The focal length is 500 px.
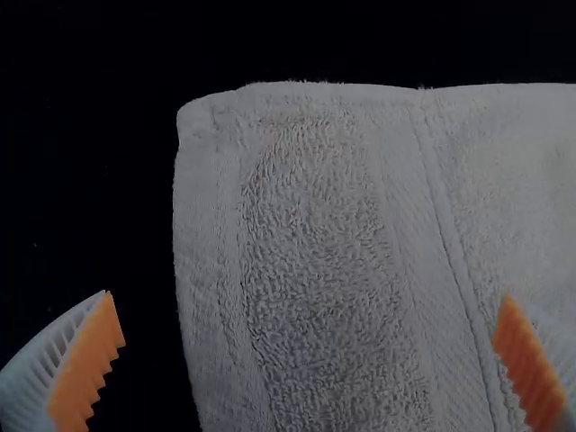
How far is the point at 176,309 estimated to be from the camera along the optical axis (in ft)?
0.40

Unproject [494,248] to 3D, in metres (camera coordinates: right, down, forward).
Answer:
(0.058, 0.008, 0.151)

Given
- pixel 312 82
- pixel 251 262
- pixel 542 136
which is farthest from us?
pixel 542 136

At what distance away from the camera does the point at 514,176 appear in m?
0.16

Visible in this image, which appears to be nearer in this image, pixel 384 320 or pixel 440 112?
pixel 384 320

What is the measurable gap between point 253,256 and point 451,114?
0.09 m

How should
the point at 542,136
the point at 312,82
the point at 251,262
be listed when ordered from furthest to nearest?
the point at 542,136 → the point at 312,82 → the point at 251,262

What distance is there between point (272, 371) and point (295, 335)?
1.1cm

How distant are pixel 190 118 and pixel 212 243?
3.8 centimetres

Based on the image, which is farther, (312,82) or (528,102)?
(528,102)

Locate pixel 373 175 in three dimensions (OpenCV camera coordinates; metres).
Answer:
(0.018, -0.015, 0.147)

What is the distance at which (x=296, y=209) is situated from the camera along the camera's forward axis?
0.14m

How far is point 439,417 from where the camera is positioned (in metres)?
0.13

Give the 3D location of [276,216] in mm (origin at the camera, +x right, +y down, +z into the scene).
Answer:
(-10, -2, 134)

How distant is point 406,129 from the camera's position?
156 mm

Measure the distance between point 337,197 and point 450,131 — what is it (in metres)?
0.05

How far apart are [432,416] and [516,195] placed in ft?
0.27

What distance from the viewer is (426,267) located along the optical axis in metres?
0.14

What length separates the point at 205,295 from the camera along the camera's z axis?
0.12 meters

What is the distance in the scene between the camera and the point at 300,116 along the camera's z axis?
5.72 inches

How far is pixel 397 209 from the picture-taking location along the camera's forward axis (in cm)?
14.5

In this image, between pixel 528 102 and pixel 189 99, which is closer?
pixel 189 99

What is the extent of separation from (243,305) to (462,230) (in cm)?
7.1
